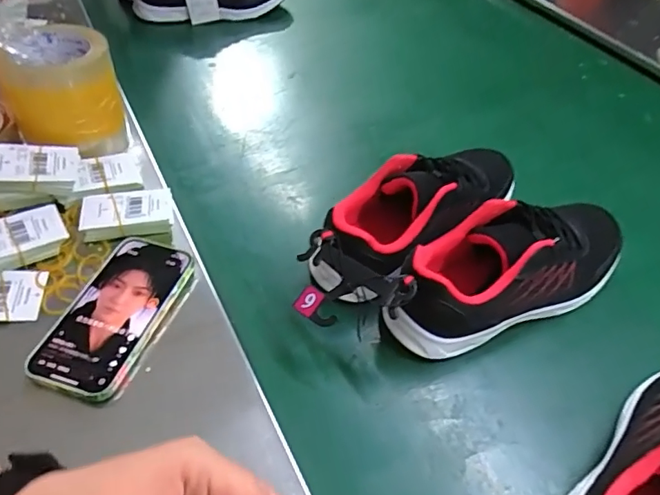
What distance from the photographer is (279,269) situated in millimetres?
494

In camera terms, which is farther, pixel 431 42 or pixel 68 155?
pixel 431 42

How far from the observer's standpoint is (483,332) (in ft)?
1.431

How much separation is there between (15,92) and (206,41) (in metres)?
0.451

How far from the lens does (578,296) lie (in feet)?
1.539

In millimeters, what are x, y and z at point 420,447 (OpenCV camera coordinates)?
(70, 155, 386)

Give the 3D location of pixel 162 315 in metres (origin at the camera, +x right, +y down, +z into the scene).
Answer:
(-0.140, 0.057, 0.413)

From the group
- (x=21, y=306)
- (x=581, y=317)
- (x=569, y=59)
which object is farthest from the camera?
(x=569, y=59)

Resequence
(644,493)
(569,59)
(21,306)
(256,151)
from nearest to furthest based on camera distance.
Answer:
1. (644,493)
2. (21,306)
3. (256,151)
4. (569,59)

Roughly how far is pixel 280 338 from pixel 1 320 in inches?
9.08

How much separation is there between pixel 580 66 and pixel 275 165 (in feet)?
1.776

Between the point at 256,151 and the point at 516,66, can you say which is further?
the point at 516,66

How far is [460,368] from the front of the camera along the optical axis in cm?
43.7

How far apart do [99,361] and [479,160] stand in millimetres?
428

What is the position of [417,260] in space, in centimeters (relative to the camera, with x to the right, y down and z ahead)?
(7.1, 1.1, 40.5)

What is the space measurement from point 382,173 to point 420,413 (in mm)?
223

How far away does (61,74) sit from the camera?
483mm

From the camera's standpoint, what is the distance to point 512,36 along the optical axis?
35.35 inches

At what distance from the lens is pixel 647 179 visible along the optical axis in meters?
0.627

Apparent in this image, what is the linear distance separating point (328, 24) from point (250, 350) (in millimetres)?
685

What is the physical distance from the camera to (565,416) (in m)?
0.408

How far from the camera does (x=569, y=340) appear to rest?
458 mm

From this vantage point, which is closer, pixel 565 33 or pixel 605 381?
pixel 605 381
